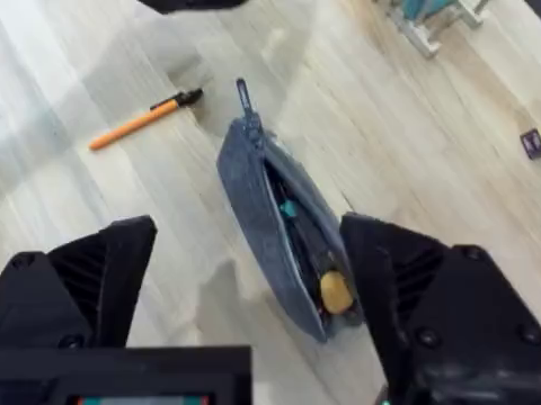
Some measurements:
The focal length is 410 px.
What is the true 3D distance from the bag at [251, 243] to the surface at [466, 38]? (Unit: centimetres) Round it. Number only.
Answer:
35
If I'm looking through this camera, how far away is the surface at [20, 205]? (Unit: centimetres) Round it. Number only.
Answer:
46
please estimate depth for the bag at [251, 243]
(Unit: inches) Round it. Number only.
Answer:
17
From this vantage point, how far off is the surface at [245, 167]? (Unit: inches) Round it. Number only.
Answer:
15
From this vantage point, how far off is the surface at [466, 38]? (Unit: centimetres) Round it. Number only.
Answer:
50
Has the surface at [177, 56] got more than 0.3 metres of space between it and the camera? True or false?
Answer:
true
